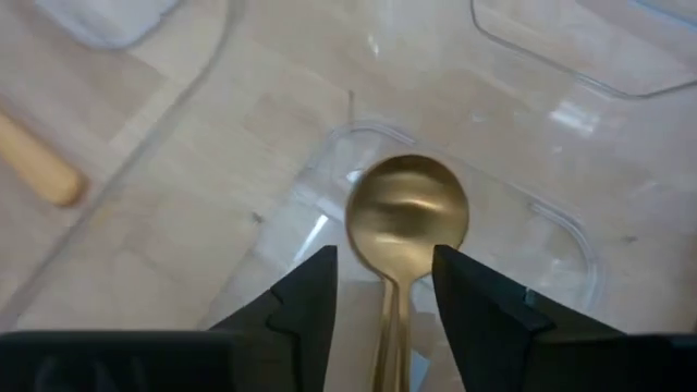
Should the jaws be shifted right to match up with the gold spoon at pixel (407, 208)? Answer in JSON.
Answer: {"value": true}
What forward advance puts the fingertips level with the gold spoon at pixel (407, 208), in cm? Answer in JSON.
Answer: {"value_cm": 4.1}
